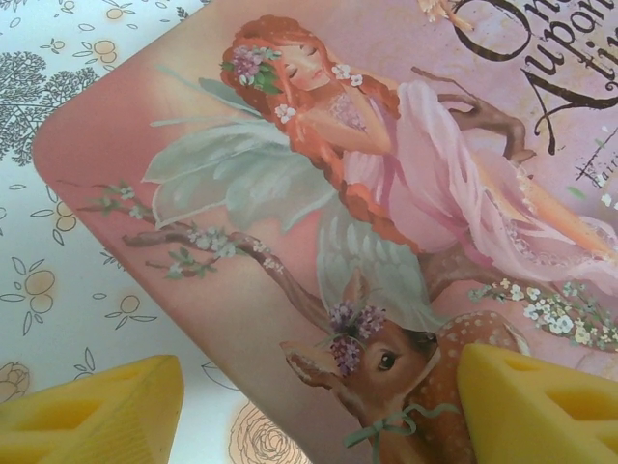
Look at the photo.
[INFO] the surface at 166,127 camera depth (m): 0.11
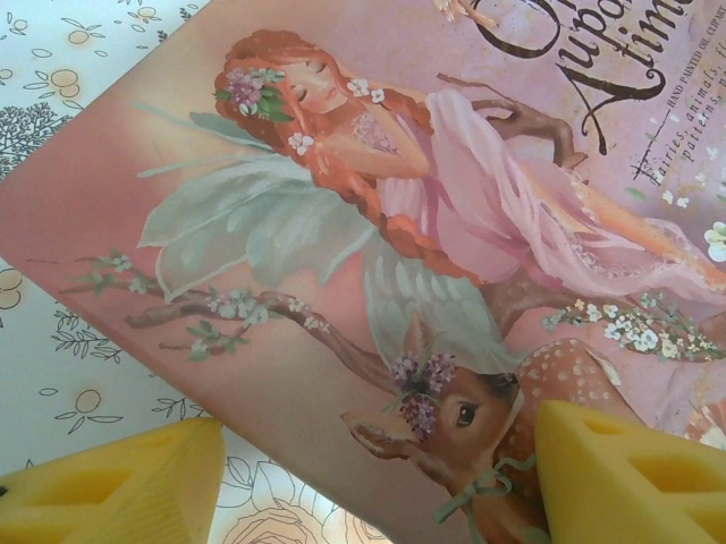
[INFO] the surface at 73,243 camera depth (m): 0.09
